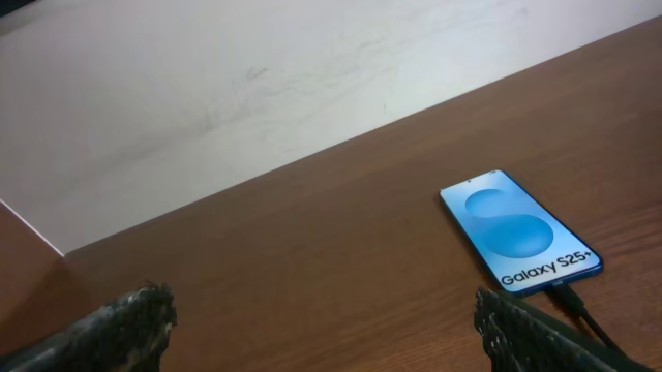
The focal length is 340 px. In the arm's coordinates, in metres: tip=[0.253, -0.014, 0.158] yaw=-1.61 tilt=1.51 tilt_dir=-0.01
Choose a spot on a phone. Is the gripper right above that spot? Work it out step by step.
Phone: at (534, 254)
Going straight down, the gripper lands: below the picture
Offset right in the picture ≈ 0.115 m
Offset up in the picture ≈ 0.145 m
Picture right, in the arm's axes = (cos(yaw), sin(yaw)) = (cos(-1.61), sin(-1.61)) = (-0.039, -0.999)
Picture up, in the arm's axes = (-sin(yaw), cos(yaw)) = (0.999, -0.039)
Move = offset right · picture right + offset up · picture up = 0.115 · (-0.039, -0.999) + 0.145 · (0.999, -0.039) = (0.140, -0.121) m
Goal = tip + move = (0.253, -0.014) + (0.140, -0.121) = (0.393, -0.135) m
Distance to move = √(0.140² + (-0.121)²) = 0.185 m
Lined up (within 0.02 m)? 0.185 ≥ 0.02, so no
